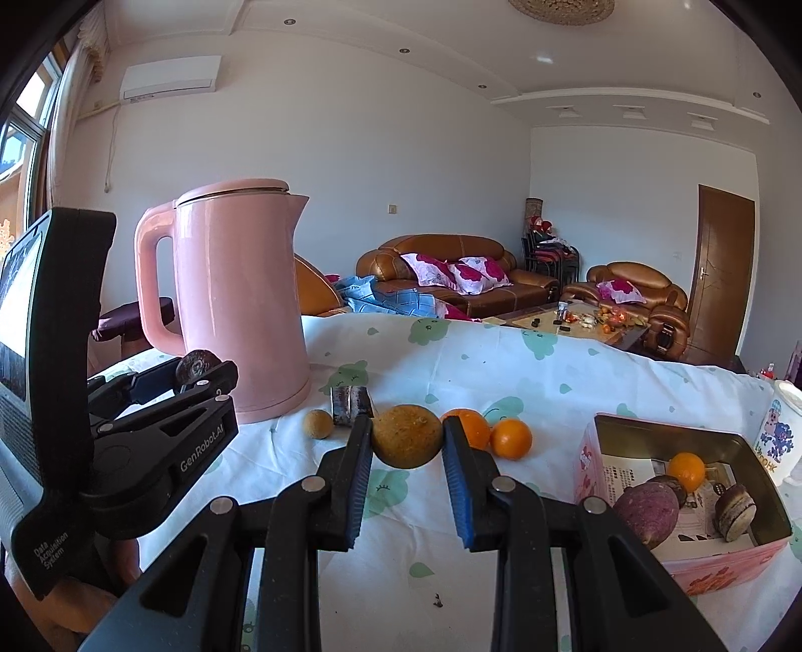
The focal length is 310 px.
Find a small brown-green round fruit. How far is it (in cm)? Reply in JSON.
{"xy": [407, 435], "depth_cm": 10.7}
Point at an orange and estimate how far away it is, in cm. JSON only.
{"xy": [477, 429], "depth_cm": 23.6}
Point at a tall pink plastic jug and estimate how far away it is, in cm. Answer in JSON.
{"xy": [232, 231], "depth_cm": 22.2}
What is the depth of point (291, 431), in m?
0.266
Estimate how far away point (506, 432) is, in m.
0.239
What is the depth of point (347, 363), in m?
0.368
